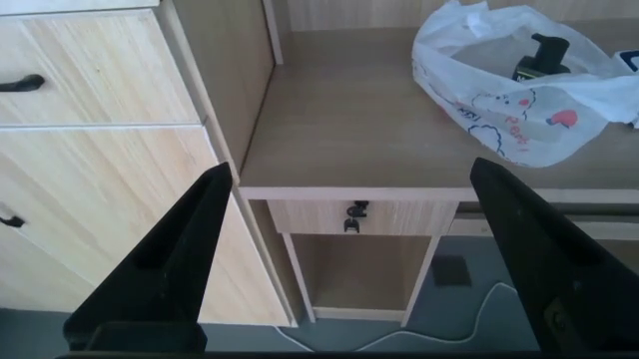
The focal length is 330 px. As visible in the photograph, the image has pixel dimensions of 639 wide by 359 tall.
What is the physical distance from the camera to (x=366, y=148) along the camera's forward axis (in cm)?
48.0

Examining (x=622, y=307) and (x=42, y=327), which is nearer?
(x=622, y=307)

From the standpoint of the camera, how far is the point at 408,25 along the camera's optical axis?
68.3cm

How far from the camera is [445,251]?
108.3 centimetres

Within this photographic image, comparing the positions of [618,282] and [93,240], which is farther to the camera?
[93,240]

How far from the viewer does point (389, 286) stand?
2.997 feet

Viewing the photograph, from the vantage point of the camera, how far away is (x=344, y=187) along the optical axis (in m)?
0.438

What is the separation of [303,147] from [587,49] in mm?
438

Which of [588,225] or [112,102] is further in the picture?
[588,225]

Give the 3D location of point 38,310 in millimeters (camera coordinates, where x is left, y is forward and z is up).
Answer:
(877, 994, -374)

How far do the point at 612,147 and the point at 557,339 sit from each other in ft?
1.697

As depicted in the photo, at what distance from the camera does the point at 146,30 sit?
0.949 feet

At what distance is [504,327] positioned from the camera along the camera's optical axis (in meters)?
0.955

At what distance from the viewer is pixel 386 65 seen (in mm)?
602

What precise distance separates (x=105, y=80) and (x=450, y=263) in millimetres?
1035

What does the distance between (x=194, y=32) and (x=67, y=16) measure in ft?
0.346

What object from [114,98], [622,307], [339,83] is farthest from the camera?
[339,83]

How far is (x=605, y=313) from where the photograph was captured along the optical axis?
70mm

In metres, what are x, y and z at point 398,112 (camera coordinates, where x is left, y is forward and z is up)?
(-0.124, 0.523, 0.124)

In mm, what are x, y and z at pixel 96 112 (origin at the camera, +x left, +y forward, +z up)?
(257, 363, 88)

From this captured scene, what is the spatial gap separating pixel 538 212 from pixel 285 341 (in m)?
0.971

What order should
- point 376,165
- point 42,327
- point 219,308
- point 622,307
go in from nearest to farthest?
point 622,307
point 376,165
point 219,308
point 42,327

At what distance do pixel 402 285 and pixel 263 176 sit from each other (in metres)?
0.613
